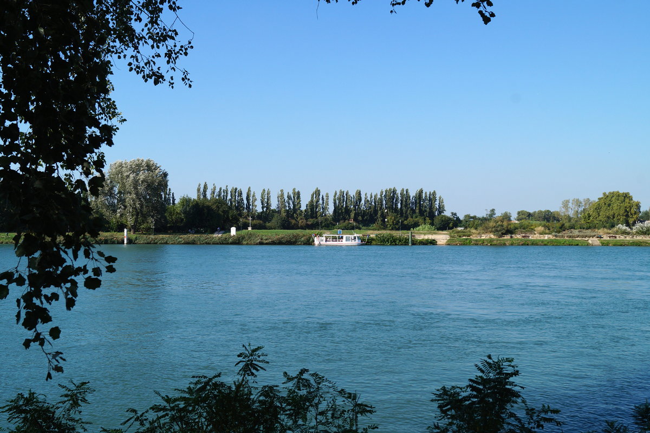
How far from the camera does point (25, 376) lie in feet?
38.5

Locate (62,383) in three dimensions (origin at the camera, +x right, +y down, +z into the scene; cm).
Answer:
(-569, 362, 1118)

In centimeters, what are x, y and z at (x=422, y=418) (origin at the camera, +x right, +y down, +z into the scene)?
(178, 368, 939)

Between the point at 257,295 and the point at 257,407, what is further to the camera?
the point at 257,295

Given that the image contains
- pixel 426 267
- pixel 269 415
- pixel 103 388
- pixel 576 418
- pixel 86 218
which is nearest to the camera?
pixel 86 218

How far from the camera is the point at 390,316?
20188 mm

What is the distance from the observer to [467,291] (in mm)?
29109

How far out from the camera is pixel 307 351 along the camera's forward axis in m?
14.1

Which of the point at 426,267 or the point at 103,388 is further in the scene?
the point at 426,267

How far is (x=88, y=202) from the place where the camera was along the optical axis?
138 inches

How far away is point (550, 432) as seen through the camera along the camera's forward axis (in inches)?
338

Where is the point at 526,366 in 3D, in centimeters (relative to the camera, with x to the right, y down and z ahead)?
(507, 376, 1296)

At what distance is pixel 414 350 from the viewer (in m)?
14.5

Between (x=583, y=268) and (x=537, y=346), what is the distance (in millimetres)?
37365

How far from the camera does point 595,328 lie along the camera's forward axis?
1827 centimetres

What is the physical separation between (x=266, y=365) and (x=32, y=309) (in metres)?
10.0

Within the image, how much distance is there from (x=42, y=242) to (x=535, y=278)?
39012 millimetres

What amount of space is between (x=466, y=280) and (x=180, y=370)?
1054 inches

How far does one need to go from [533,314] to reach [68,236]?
2103 centimetres

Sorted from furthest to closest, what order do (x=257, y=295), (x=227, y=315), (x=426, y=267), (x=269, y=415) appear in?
(x=426, y=267), (x=257, y=295), (x=227, y=315), (x=269, y=415)

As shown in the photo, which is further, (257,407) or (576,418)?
(576,418)

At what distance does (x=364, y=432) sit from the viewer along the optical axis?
644 centimetres

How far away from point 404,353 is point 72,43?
12502mm
